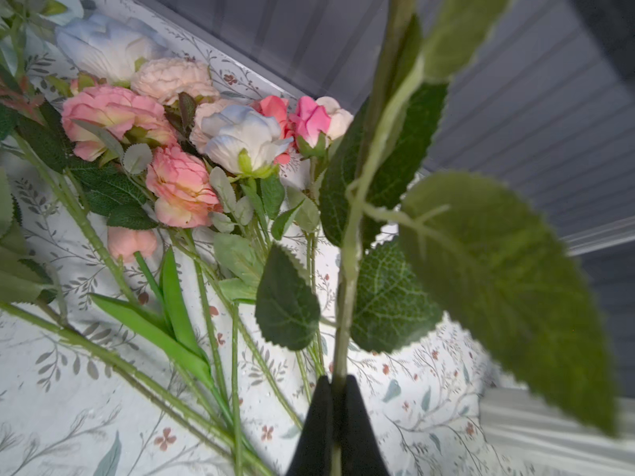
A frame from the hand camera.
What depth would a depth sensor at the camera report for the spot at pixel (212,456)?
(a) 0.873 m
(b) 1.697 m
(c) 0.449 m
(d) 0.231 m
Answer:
(d)
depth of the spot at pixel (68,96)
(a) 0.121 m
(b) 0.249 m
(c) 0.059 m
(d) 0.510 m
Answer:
(b)
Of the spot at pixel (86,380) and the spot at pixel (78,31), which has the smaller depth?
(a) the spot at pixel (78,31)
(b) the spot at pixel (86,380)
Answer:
(b)
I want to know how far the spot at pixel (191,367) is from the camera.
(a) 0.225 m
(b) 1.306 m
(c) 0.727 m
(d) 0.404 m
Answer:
(a)
